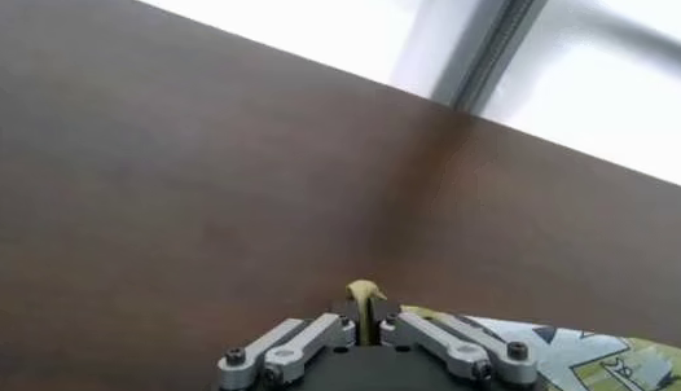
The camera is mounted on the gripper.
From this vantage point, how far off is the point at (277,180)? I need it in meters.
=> Roughly 0.320 meters
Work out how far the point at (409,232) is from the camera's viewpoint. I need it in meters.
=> Roughly 0.323 meters
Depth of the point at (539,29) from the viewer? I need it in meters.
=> Roughly 0.645 meters
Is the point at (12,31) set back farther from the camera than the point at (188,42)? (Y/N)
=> N
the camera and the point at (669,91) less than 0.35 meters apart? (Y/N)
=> N
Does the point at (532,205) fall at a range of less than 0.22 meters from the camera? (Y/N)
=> N
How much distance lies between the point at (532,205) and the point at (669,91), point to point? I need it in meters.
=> Roughly 0.490 meters
